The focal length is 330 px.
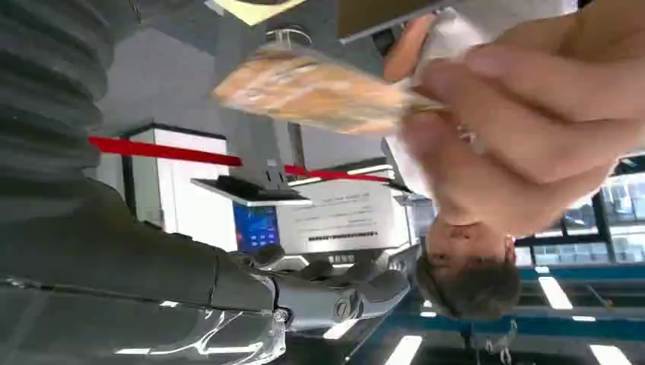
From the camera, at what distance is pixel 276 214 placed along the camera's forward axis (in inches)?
246.66

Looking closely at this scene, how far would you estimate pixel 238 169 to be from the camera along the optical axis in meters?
1.32
